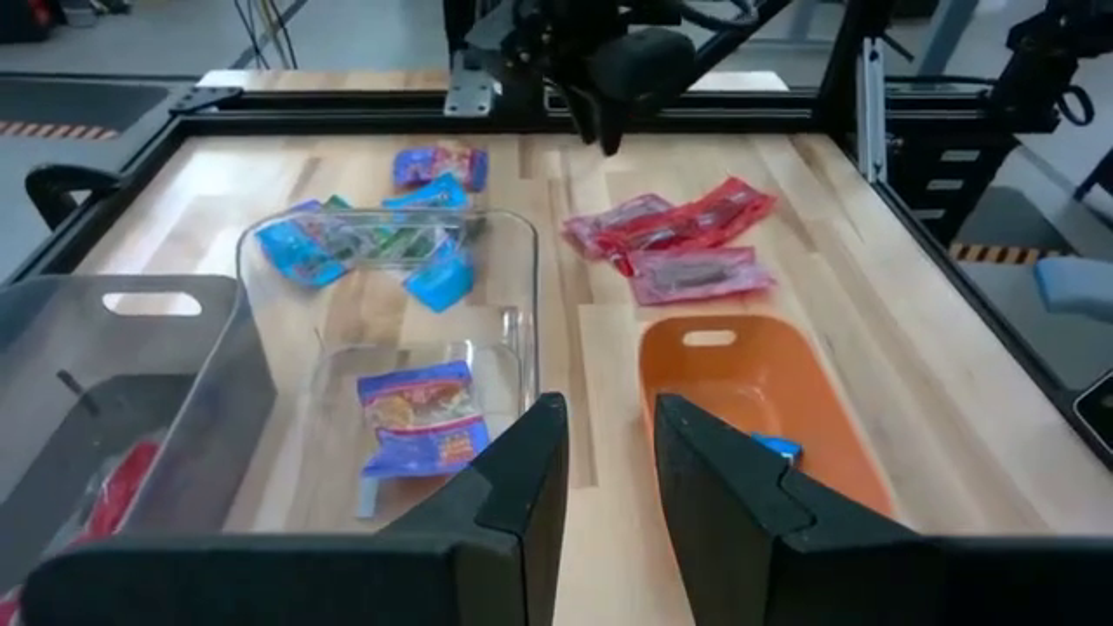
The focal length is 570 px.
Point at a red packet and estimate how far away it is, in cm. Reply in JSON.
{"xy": [698, 275], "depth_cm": 45.8}
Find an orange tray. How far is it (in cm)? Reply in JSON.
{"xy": [736, 362], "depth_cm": 36.8}
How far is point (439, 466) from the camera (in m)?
0.315
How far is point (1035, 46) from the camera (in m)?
0.622
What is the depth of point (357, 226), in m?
0.481
